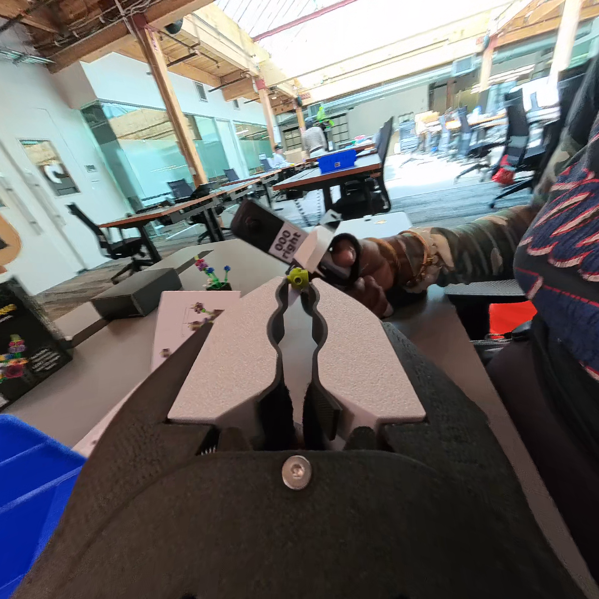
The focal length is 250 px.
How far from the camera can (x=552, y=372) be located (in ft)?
0.610

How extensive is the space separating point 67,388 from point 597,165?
554 mm

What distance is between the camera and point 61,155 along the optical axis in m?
4.108

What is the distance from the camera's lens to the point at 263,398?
0.068 meters

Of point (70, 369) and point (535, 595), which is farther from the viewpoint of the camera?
point (70, 369)

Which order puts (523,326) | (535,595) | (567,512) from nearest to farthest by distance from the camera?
(535,595) < (567,512) < (523,326)

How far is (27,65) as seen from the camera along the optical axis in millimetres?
3739

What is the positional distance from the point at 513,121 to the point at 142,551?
353.9 centimetres

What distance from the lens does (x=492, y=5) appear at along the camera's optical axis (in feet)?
14.307

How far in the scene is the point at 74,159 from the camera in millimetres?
4282

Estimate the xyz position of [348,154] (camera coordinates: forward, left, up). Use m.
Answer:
(1.842, -0.360, 1.065)

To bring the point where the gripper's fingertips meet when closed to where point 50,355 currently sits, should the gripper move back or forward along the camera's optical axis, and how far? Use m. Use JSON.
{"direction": "forward", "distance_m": 0.210}

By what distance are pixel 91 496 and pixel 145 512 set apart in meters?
0.015

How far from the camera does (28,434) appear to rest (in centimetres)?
13.8

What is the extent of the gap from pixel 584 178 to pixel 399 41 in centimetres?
720.6

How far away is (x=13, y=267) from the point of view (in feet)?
11.427

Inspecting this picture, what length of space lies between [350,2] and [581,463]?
22.400ft

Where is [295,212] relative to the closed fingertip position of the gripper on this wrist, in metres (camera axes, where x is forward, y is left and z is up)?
(4.524, 0.072, 1.604)

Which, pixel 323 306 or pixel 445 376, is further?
pixel 323 306

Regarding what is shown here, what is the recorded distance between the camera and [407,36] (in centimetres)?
489.1

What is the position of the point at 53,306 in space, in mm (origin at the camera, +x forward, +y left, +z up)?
(3031, 2971, -81)

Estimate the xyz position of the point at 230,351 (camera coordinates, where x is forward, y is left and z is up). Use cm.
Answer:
(8.2, 2.2, -1.7)

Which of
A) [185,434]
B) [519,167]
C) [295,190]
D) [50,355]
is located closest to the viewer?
[185,434]

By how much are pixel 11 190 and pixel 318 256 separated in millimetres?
5470

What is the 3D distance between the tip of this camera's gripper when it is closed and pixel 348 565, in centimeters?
11.7

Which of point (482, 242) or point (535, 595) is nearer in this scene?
point (535, 595)

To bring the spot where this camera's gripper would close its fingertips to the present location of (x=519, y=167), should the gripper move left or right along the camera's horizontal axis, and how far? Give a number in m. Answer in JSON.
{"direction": "right", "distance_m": 2.114}
